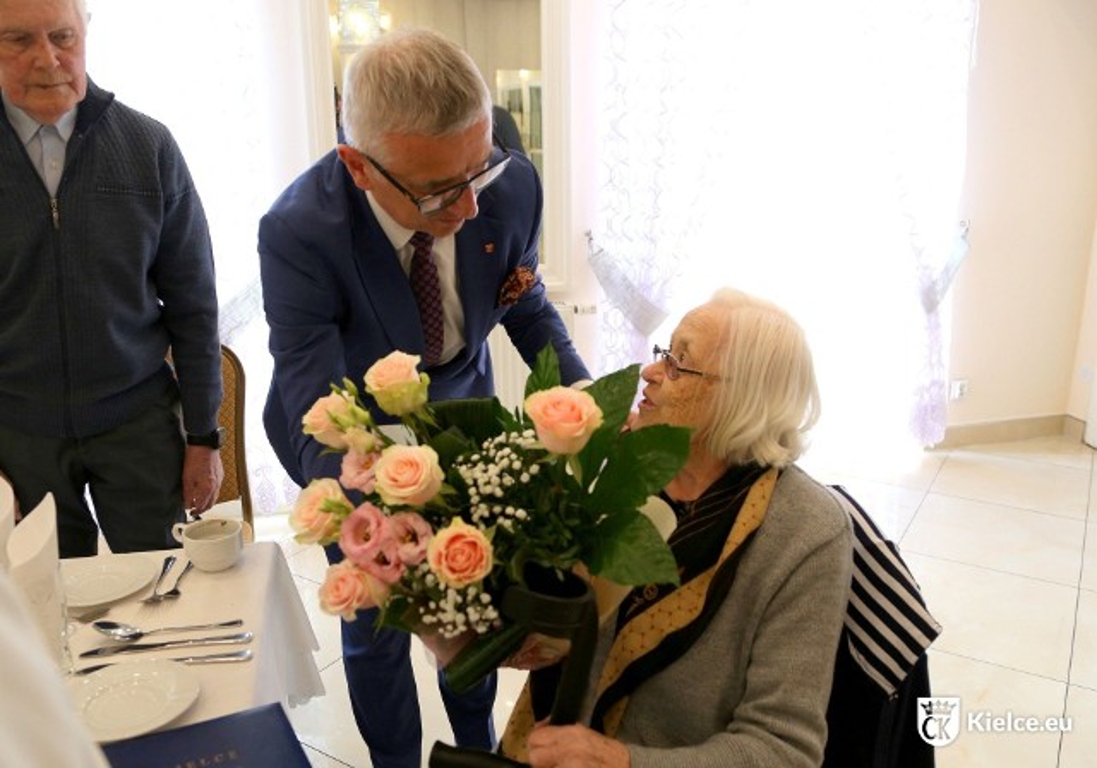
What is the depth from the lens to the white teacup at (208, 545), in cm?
153.9
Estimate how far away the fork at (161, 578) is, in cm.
151.6
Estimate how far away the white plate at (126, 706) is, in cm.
119.5
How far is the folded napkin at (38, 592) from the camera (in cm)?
115.6
